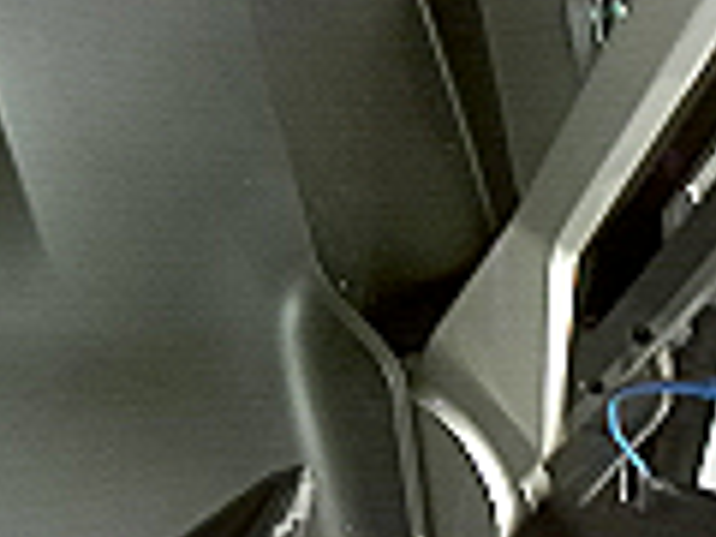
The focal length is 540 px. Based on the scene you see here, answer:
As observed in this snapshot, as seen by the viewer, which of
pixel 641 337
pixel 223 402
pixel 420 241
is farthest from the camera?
pixel 420 241

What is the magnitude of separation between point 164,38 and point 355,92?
145mm

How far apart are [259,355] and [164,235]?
0.073m

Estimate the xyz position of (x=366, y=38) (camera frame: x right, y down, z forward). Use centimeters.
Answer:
(0.6, -15.9, 37.5)

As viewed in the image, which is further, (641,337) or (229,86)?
(229,86)

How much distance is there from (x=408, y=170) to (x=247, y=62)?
0.479 feet

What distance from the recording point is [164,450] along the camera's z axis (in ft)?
0.762

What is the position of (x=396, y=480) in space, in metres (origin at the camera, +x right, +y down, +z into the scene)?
(0.020, 0.108, 0.268)

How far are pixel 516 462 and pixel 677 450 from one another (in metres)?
1.027

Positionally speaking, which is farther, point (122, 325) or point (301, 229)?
point (301, 229)

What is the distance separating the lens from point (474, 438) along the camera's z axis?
0.814 feet

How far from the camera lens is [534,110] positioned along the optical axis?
0.420 metres

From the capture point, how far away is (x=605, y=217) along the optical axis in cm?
20.5

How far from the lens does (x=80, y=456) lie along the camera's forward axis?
21.2 centimetres

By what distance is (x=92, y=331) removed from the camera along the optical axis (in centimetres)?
21.8

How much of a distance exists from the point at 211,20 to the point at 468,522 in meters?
0.272

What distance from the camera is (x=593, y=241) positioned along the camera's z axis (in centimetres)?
21.7

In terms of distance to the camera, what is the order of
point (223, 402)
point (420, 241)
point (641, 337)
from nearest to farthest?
point (641, 337), point (223, 402), point (420, 241)

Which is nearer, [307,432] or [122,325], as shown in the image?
[122,325]

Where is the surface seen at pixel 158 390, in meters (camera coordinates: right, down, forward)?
(-0.087, 0.053, 0.233)

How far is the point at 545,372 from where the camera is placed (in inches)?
8.81

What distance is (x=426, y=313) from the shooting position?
13.31 inches

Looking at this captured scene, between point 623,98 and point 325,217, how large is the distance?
0.187 m
